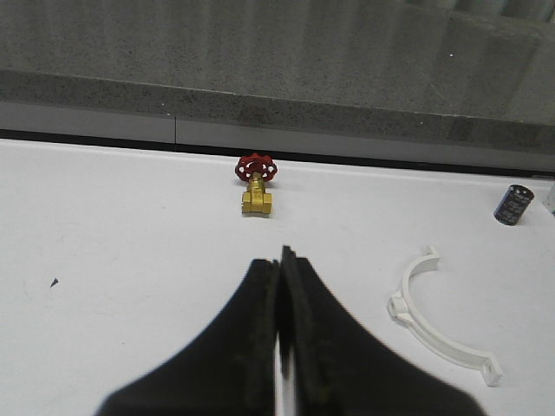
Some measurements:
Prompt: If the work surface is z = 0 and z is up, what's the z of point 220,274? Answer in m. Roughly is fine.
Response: 0.00 m

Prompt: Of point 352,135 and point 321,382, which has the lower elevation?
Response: point 352,135

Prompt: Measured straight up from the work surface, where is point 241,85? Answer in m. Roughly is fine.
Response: 0.10 m

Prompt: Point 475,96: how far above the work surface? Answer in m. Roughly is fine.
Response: 0.10 m

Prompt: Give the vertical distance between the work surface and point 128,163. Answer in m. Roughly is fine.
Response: 0.00 m

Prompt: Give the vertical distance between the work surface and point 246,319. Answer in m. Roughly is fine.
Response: 0.25 m

